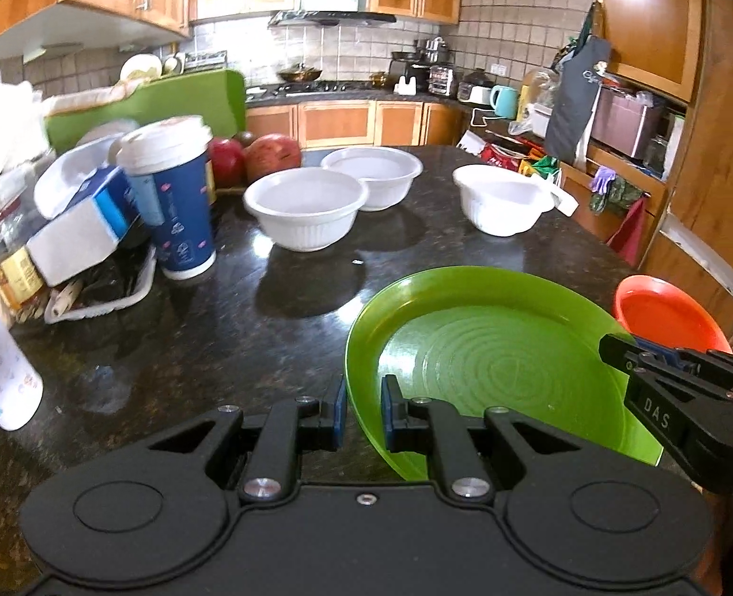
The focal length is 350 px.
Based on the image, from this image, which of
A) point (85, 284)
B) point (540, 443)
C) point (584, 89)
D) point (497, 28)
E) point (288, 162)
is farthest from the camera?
point (497, 28)

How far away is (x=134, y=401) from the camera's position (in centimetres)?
22.0

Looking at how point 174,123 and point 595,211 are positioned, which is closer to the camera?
point 174,123

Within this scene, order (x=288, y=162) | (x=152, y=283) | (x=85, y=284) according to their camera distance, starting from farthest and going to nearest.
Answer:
(x=288, y=162) → (x=152, y=283) → (x=85, y=284)

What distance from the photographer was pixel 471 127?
2.446m

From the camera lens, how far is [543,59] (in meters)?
1.760

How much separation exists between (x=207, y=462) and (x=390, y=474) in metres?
0.161

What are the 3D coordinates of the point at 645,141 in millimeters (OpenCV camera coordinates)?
(1314, -742, 1142)

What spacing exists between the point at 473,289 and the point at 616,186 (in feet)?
5.177

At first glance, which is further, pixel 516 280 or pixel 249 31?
pixel 249 31

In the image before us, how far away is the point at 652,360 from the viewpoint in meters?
0.137

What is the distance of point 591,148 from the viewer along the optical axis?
1.377 metres

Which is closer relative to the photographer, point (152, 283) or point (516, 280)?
point (516, 280)

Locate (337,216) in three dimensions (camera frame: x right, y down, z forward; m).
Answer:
(-0.028, -0.079, 0.332)

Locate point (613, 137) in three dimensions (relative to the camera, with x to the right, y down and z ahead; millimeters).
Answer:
(1198, -782, 1267)

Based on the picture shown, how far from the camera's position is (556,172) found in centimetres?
159.0

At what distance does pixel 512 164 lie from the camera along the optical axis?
6.710 feet

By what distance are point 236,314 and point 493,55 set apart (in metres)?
2.932

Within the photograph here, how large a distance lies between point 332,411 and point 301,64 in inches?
127.58

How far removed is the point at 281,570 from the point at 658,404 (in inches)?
6.25

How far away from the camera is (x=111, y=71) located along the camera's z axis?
1196 millimetres

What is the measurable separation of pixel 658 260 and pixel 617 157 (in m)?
0.515

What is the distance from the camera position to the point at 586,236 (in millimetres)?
467
